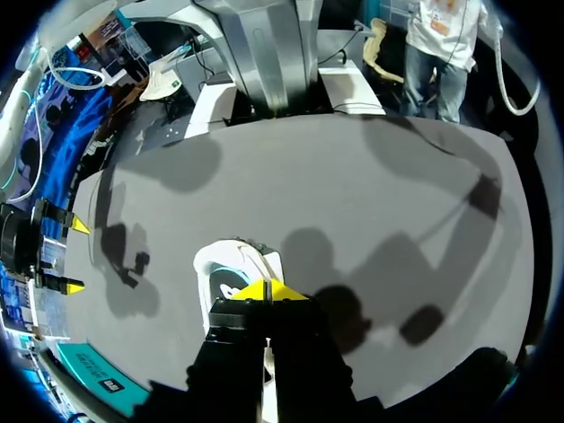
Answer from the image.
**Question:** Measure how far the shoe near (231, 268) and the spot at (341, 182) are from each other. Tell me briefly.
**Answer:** roughly 0.211 m

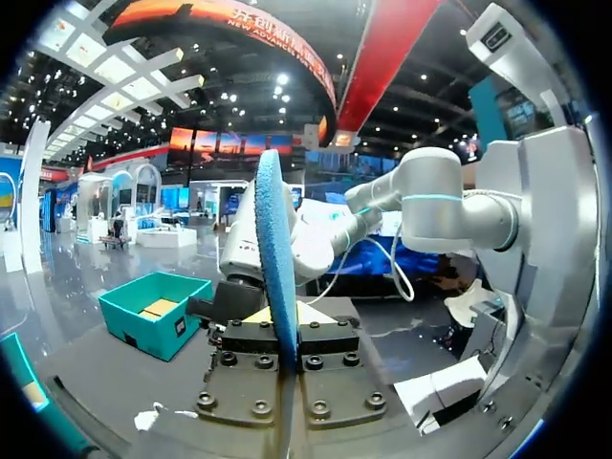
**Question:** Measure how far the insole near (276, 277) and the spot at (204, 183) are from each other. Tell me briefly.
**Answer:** roughly 7.048 m

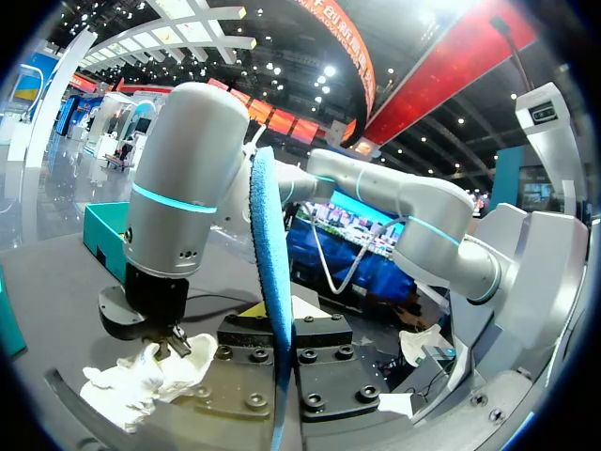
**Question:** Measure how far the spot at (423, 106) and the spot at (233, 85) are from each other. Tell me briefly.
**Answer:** roughly 5.836 m

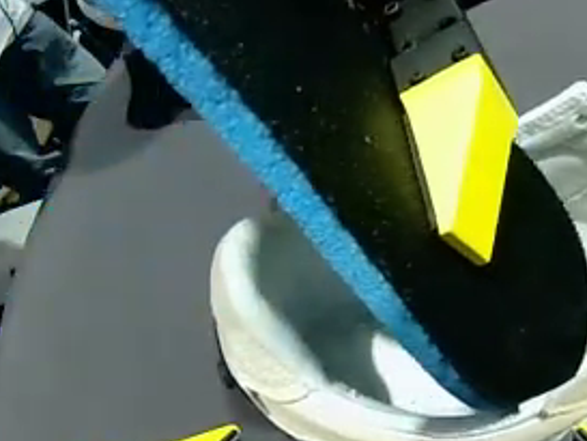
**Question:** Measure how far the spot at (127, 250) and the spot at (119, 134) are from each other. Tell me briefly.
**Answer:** roughly 0.141 m

